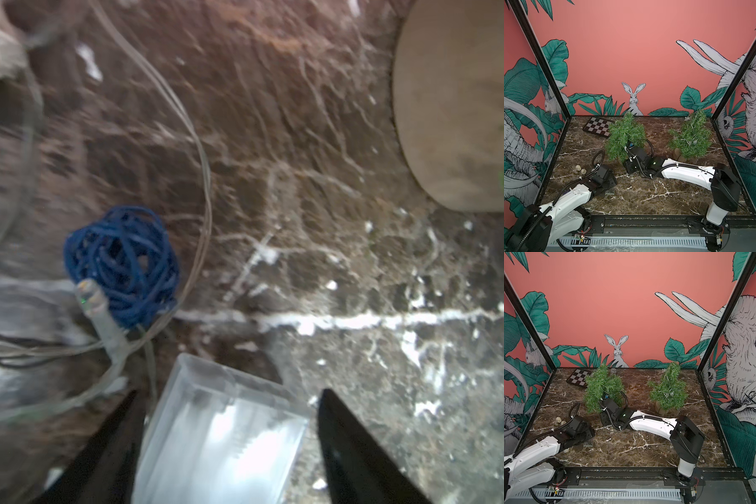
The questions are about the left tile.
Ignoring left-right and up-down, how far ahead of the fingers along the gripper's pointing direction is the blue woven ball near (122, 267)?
~1.0 centimeters
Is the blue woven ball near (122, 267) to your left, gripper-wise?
yes
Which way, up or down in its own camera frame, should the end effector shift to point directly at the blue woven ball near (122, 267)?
up
